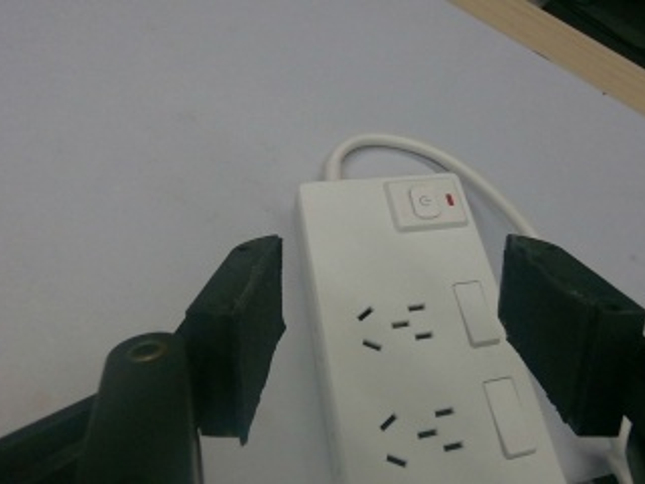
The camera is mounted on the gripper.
<question>depth of the spot at [353, 39]
Report lengths in centimeters. Answer in a sentence.</question>
<answer>I'd estimate 30.2cm.</answer>
<question>Point to a white power strip, then give the depth in centimeters.</question>
<answer>[424, 341], 18.2cm</answer>
<question>I'm trying to figure out how much farther back the spot at [321, 75] is than the spot at [123, 293]. Any idea (centimeters)? Tell me briefly.</question>
<answer>Looks like 7.9cm.</answer>
<question>Locate any rocker switches and estimate the distance from the camera (centimeters).</question>
<answer>[478, 309], 19.0cm</answer>
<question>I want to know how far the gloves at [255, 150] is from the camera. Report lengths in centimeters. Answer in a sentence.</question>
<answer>I can't see the gloves here.</answer>
